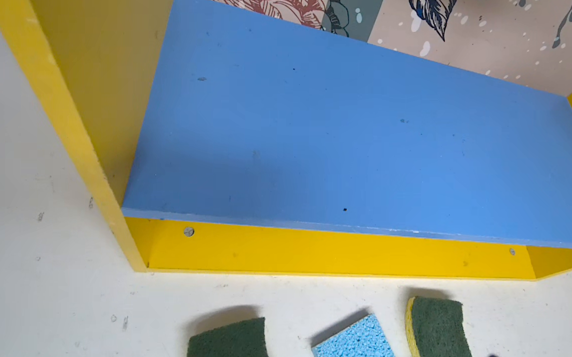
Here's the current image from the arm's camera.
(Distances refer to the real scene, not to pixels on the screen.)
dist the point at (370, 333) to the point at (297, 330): 7.7 cm
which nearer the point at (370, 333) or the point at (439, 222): the point at (439, 222)
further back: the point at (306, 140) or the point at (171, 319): the point at (171, 319)
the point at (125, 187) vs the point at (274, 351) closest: the point at (125, 187)
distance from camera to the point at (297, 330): 35.0 cm
